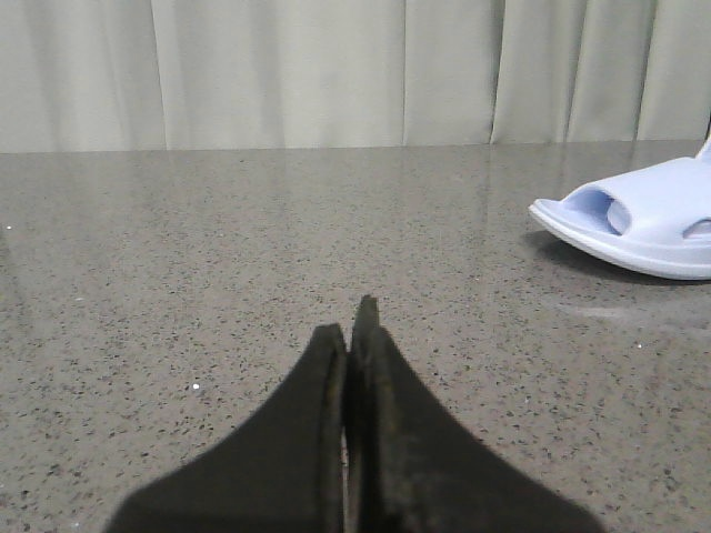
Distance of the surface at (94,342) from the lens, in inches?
11.8
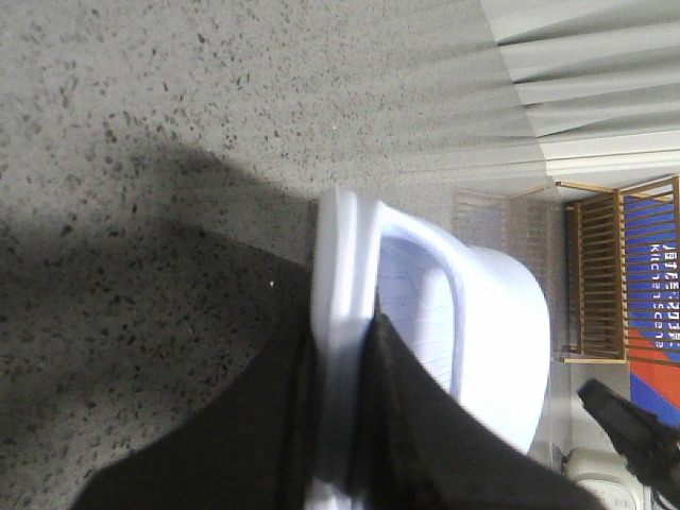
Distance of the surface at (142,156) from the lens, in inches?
5.9
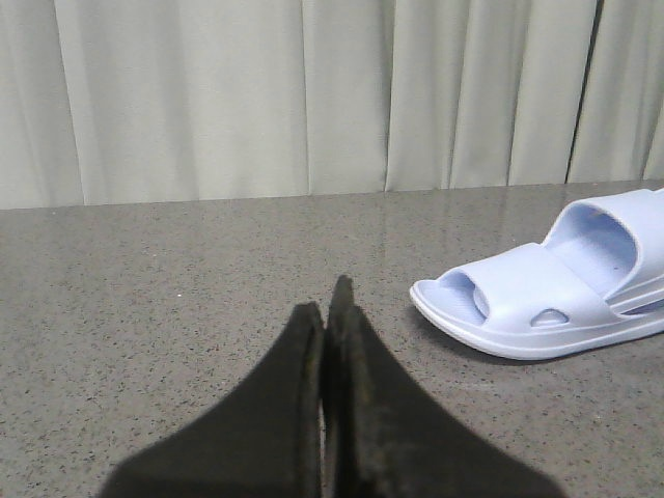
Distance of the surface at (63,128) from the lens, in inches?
26.7
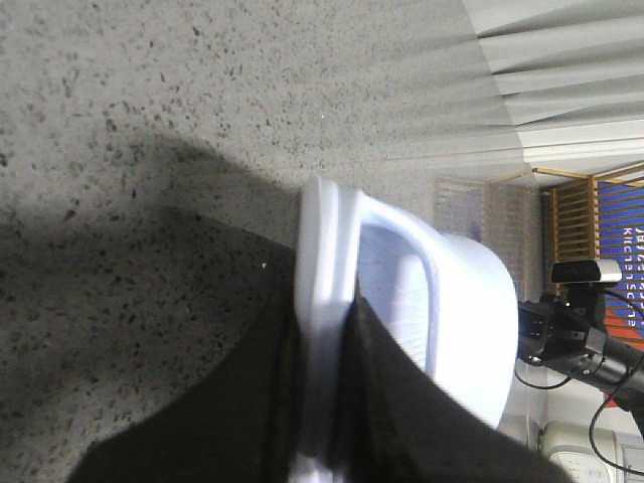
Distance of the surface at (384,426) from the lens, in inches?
2.7
